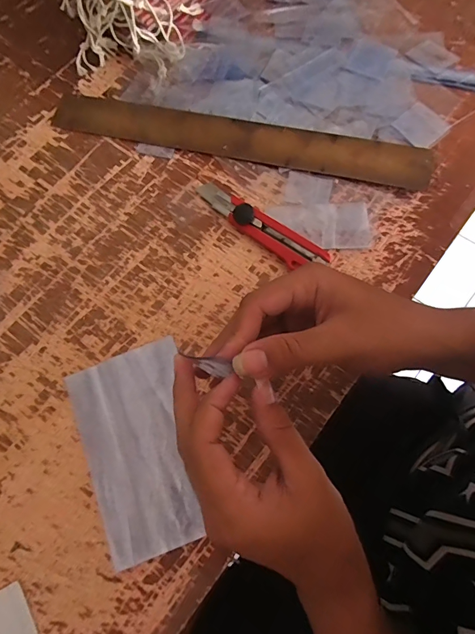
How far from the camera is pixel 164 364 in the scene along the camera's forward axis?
0.358 m

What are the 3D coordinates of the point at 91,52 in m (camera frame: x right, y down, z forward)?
(-0.184, -0.334, 0.480)

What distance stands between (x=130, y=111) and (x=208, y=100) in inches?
3.73

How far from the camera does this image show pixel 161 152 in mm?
438

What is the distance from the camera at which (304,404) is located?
0.343m

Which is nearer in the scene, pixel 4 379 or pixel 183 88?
pixel 4 379

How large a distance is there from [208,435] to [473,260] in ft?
4.950

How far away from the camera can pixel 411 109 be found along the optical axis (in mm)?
435

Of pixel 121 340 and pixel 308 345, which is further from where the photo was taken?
pixel 121 340

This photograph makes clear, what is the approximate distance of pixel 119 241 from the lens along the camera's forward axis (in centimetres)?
40.4

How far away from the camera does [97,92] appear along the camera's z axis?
0.477m

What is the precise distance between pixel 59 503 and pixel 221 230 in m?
0.296

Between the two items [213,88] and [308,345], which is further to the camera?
[213,88]

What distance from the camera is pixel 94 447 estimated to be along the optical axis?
336mm

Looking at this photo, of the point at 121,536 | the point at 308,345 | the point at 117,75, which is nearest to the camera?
the point at 308,345

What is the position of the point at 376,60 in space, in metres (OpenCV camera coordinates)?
(0.165, -0.304, 0.451)

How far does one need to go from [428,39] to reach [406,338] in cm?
43.6

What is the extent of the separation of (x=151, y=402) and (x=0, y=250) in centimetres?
24.0

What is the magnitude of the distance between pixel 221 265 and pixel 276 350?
17.8 cm

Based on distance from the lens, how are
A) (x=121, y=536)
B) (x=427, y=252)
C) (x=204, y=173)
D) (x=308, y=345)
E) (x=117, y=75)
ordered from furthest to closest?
(x=117, y=75) → (x=204, y=173) → (x=427, y=252) → (x=121, y=536) → (x=308, y=345)

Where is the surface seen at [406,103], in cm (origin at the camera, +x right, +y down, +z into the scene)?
(19.4, -24.6, 43.7)

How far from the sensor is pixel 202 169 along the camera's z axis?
42.9 cm

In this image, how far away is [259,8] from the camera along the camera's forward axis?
50.5 centimetres
